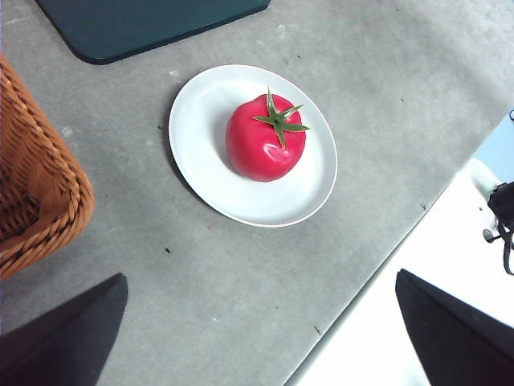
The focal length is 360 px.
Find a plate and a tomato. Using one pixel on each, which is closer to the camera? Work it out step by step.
Plate: at (206, 102), depth ≈ 38.8 cm
Tomato: at (265, 138), depth ≈ 33.2 cm
Compare the depths: 33.2 < 38.8
Closer to the camera: tomato
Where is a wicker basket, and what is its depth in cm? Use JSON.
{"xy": [46, 201], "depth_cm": 26.8}
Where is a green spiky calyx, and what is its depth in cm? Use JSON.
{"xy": [275, 120], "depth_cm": 33.9}
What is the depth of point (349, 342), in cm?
35.7
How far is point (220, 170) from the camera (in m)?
0.366
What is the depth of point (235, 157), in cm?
34.7
